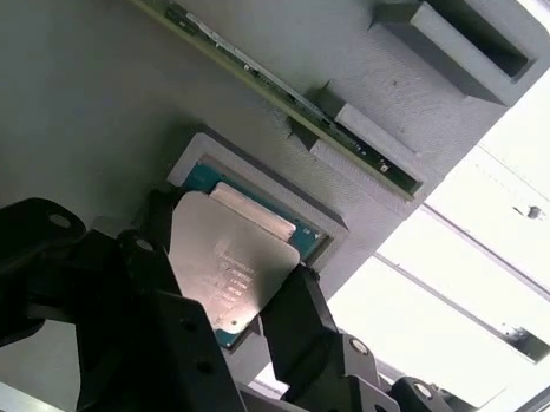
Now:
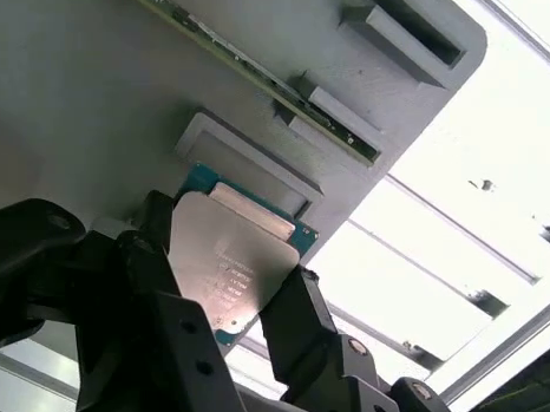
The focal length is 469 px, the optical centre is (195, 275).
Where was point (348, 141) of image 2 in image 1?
[381, 168]
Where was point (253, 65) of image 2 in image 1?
[265, 75]
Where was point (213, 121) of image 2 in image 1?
[216, 141]
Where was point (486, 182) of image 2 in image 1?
[533, 208]
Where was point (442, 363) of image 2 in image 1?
[474, 409]
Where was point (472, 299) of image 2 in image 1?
[510, 338]
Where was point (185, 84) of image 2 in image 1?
[183, 97]
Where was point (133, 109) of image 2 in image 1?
[121, 127]
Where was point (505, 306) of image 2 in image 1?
out of view
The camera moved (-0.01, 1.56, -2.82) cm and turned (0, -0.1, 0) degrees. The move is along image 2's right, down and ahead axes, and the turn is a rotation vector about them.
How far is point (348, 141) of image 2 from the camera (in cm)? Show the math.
Match in image 1: (381, 168)
Lens distortion: small
Without the rotation = (381, 168) rotated by (0, 0.1, 0) degrees = (382, 168)
Shift in x = 382 - 348 = 34 px
Pixels from centre = 382 - 195 = 187 px
Depth = (focal length · move right - pixels from centre · move ahead) / shift = (469 · (-0.01) - 187 · (-2.82)) / 34 = (-4.69 - (-527.34)) / 34 = 522.65 / 34 = 15.4 cm
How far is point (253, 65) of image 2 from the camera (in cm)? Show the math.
Match in image 1: (265, 75)
Lens distortion: small
Without the rotation = (265, 75) rotated by (0, 0.1, 0) degrees = (266, 75)
Shift in x = 266 - 253 = 13 px
Pixels from centre = 266 - 195 = 71 px
Depth = (focal length · move right - pixels from centre · move ahead) / shift = (469 · (-0.01) - 71 · (-2.82)) / 13 = (-4.69 - (-200.22)) / 13 = 195.53 / 13 = 15.0 cm
